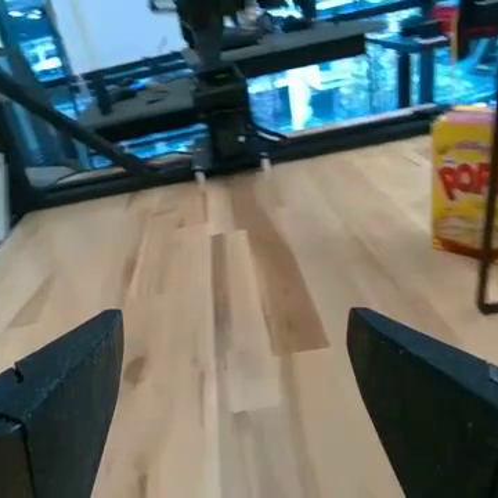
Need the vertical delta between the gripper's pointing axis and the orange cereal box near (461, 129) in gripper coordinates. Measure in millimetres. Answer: In the wrist camera image, the vertical offset of the orange cereal box near (461, 129) from the gripper's pointing line is 20 millimeters up.
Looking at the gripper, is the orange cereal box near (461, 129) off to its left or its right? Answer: To line up with the orange cereal box near (461, 129), the gripper must shift right.
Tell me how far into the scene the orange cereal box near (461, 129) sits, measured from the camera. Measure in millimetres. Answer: In camera coordinates, the orange cereal box near (461, 129) has a depth of 362 millimeters.
